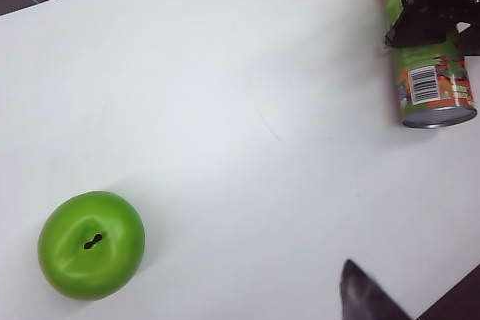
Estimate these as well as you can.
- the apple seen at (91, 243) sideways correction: 7.7 centimetres to the left
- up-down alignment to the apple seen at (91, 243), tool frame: 17.9 centimetres down
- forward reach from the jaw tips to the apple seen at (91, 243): 17.4 centimetres
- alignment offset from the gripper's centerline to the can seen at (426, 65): 21.3 centimetres to the right; 10.5 centimetres down
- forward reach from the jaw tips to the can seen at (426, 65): 32.6 centimetres
